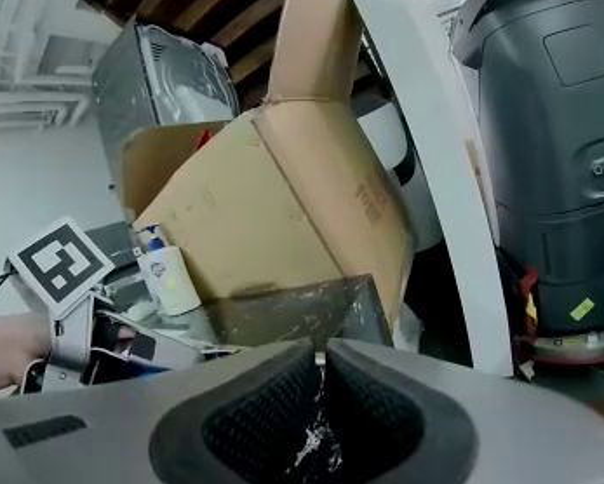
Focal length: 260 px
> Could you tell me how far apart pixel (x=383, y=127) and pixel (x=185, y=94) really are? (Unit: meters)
0.999
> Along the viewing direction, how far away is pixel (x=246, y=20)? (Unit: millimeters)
1485
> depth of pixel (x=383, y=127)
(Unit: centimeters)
127.0
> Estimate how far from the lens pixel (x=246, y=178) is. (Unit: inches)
15.6
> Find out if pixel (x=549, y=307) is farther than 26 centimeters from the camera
Yes
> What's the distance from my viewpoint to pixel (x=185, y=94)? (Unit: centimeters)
100.6
